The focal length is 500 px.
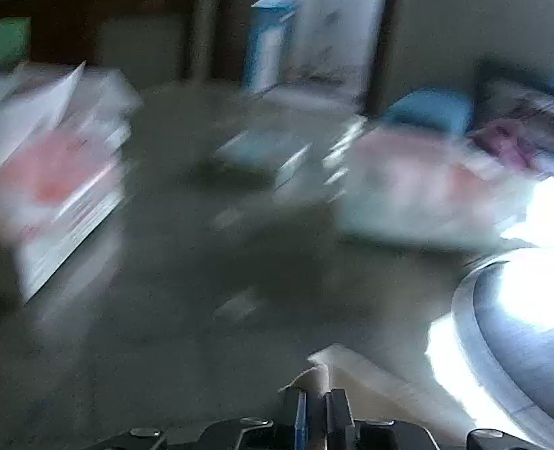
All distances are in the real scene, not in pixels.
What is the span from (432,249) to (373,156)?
82 millimetres

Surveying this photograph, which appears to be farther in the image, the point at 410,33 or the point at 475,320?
the point at 410,33

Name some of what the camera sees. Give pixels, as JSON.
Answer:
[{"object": "cloth", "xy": [331, 378]}]

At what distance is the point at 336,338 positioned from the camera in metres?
0.26

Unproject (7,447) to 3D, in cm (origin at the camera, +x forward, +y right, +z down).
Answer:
(16.6, -11.3, 8.7)

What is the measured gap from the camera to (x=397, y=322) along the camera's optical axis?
0.27 m

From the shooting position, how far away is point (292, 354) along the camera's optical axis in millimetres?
240

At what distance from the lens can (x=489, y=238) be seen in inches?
13.31

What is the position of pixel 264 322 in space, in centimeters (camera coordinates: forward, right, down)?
(26.0, -0.7, 5.1)

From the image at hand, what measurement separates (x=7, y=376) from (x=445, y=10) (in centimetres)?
202.5

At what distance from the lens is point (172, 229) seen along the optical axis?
0.33 meters

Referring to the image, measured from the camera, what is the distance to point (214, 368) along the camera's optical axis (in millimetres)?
225

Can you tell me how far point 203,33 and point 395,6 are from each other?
0.91 meters

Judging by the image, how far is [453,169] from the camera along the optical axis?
1.101ft

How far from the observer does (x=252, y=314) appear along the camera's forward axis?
0.26 meters

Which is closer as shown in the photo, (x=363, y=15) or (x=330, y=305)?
(x=330, y=305)

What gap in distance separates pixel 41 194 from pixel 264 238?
152 mm

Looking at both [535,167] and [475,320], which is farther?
[535,167]
